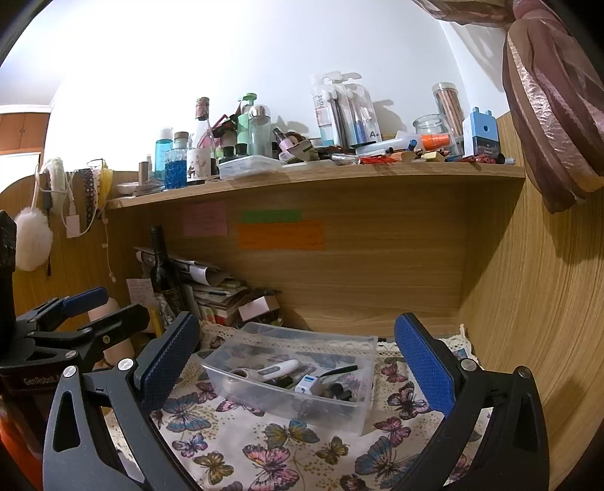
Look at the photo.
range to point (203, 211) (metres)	0.567
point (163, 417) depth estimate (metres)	0.259
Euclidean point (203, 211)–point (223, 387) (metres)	0.427
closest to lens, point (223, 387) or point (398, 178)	point (398, 178)
